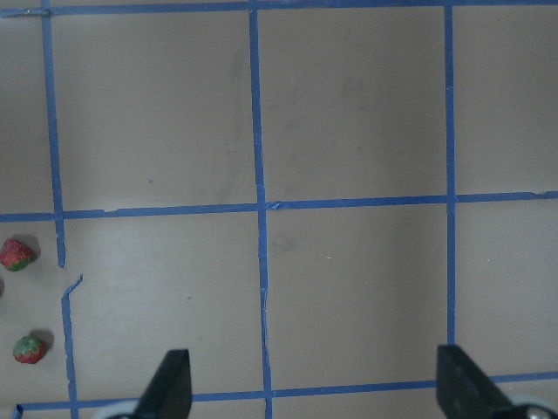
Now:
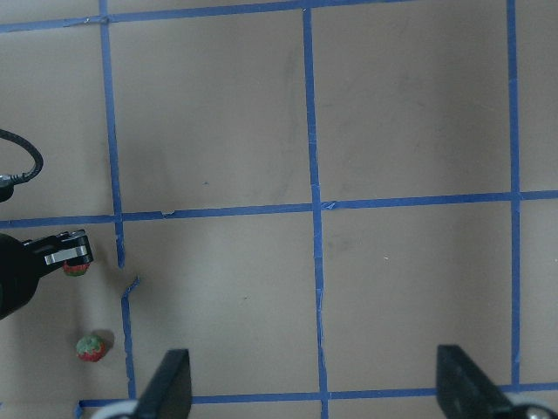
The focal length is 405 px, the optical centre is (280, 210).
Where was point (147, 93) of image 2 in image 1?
[90, 89]
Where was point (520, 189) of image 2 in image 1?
[456, 192]
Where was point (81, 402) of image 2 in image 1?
[19, 406]
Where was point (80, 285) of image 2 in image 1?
[17, 286]
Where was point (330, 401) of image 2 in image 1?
[273, 399]
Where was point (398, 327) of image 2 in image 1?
[341, 325]
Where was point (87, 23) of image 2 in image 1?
[28, 14]
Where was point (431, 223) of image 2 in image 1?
[372, 223]
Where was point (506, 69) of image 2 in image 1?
[444, 77]
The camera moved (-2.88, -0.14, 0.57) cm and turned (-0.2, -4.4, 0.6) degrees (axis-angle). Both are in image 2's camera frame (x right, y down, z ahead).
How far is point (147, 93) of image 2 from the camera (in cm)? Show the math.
Same point in image 1: (90, 89)
Lens distortion: small
With the camera's turn undone = (90, 89) rotated by (0.2, 4.4, -0.6) degrees = (125, 93)
Shift in x = 125 - 147 = -22 px
Pixels from centre = 125 - 280 = -155 px
Depth = (focal length · move right - pixels from centre · move ahead) / shift = (405 · (-2.88) - (-155) · 0.57) / (-22) = (-1166.4 - (-88.35)) / (-22) = -1078.05 / (-22) = 49.0 cm
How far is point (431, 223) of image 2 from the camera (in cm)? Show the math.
Same point in image 1: (372, 223)
Lens distortion: small
With the camera's turn undone = (372, 223) rotated by (0.2, 4.4, -0.6) degrees = (405, 221)
Shift in x = 405 - 431 = -26 px
Pixels from centre = 405 - 280 = 125 px
Depth = (focal length · move right - pixels from centre · move ahead) / shift = (405 · (-2.88) - 125 · 0.57) / (-26) = (-1166.4 - 71.25) / (-26) = -1237.65 / (-26) = 47.6 cm
